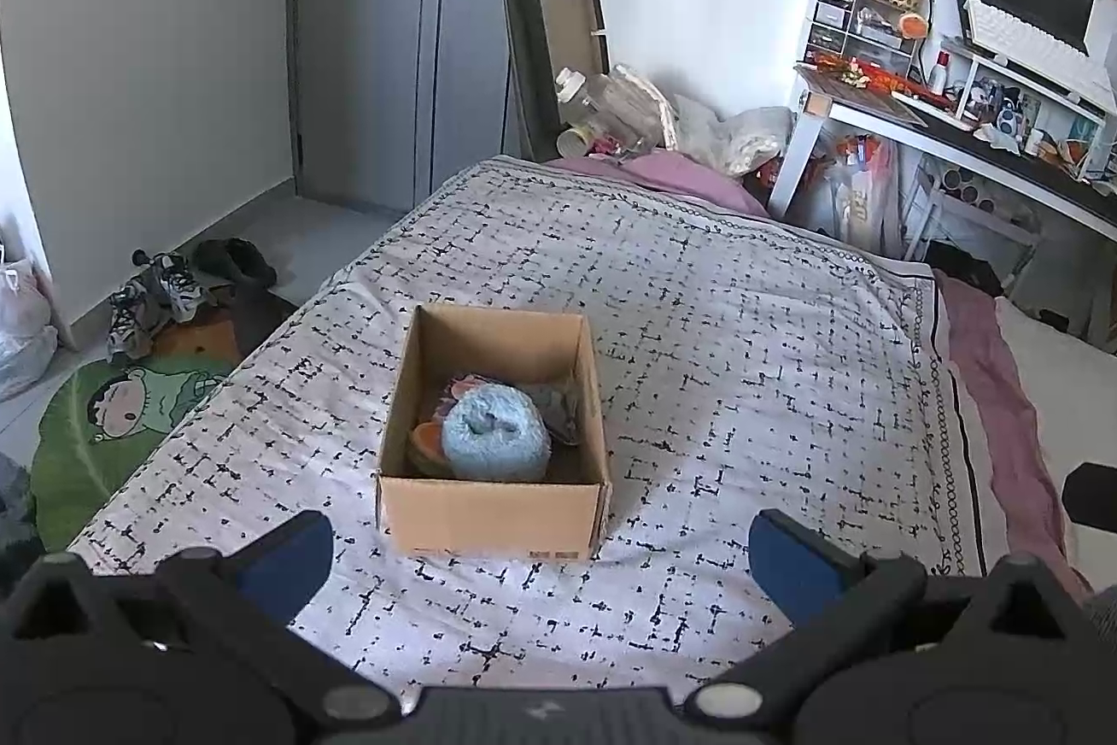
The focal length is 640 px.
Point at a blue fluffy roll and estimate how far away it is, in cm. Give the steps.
Location: (496, 439)
Endpoints: (441, 433), (547, 433)
Span in pixels = 547 − 441 = 106 px
Actual span ≈ 7.7 cm
Distance = focal length × actual span / span in pixels = 640 × 7.7 / 106 = 46.5 cm
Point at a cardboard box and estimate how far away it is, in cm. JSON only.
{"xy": [552, 519], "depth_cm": 42.8}
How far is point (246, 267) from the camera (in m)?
1.486
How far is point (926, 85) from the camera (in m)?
1.032
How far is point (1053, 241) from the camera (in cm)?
113.5
